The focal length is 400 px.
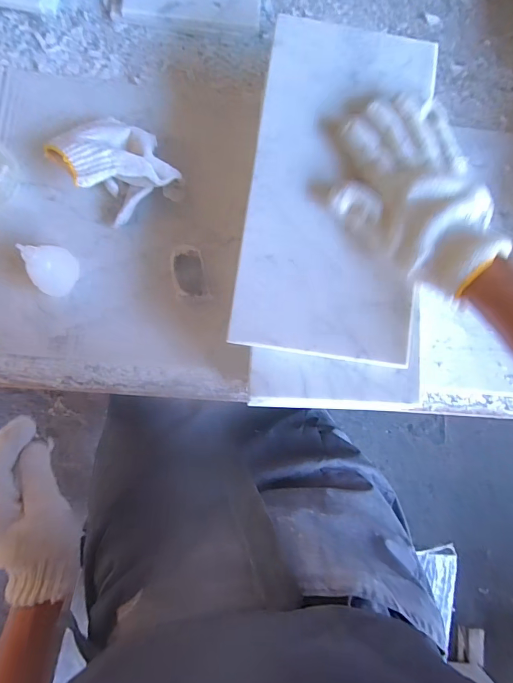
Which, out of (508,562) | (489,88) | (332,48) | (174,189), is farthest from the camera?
(508,562)

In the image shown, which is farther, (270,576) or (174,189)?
(174,189)

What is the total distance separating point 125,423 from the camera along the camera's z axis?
1.693 feet

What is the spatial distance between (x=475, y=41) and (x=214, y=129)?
1.152 feet

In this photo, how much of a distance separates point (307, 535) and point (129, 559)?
0.186 m

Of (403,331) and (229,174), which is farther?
(229,174)

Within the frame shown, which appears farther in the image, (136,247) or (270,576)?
(136,247)

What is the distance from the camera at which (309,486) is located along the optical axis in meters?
0.453

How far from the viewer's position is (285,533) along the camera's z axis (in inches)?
14.45

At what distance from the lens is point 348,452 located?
52.2 centimetres

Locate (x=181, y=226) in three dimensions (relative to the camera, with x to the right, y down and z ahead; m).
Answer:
(-0.079, -0.121, 0.423)

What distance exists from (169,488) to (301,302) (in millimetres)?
257

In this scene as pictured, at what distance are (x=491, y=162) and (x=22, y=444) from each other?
0.567 metres

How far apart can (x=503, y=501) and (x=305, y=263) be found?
50.92 inches

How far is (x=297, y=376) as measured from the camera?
35.0cm

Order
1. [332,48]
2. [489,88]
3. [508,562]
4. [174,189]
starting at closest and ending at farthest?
1. [332,48]
2. [174,189]
3. [489,88]
4. [508,562]

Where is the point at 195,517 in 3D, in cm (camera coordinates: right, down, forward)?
(-6.1, 17.8, 40.5)

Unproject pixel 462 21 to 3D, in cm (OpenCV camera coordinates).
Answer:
(25.6, -39.9, 50.0)

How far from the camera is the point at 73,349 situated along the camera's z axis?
0.406 metres

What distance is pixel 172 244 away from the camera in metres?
0.419

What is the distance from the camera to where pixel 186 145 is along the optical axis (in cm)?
43.9

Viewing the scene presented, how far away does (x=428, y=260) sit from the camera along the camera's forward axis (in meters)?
0.309

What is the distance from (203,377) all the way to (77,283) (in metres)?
0.160
